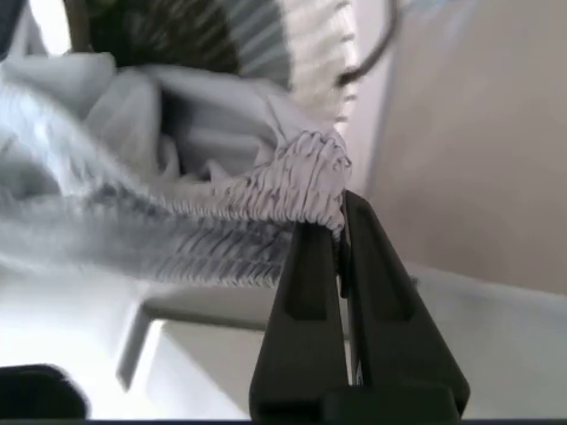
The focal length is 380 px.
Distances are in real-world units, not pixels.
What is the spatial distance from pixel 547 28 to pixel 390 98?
417 mm

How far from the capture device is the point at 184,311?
83.7cm

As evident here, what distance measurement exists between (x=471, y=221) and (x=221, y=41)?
2.297 feet

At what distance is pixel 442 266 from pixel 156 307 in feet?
2.26

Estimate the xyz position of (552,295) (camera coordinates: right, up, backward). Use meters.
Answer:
(0.580, -0.180, -0.785)

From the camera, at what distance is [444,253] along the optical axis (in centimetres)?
94.7

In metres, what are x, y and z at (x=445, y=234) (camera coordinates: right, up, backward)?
(0.415, -0.056, -0.949)

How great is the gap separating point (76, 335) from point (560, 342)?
98.0cm

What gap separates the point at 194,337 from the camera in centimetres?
69.5

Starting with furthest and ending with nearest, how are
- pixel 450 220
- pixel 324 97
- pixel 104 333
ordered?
pixel 450 220 > pixel 104 333 > pixel 324 97

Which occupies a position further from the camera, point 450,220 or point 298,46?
point 450,220

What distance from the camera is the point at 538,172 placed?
2.705ft

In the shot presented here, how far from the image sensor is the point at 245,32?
2.003ft

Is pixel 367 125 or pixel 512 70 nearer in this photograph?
pixel 512 70

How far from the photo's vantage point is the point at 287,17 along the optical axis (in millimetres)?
515

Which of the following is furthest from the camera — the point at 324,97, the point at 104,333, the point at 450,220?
the point at 450,220

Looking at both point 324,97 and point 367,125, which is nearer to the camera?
point 324,97

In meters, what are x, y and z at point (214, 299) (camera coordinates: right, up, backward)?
(-0.156, -0.198, -0.871)

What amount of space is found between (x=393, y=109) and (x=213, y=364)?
870 mm

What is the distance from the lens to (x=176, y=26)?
67.5 centimetres

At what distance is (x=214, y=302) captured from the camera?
2.892 ft

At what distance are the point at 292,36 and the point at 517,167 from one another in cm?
64.3

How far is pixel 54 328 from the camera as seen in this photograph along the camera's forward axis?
2.310ft
